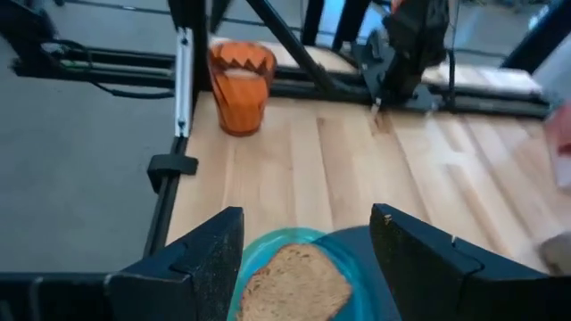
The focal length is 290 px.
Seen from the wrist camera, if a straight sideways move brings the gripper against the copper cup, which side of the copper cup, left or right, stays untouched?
left
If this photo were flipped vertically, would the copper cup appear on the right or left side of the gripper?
left
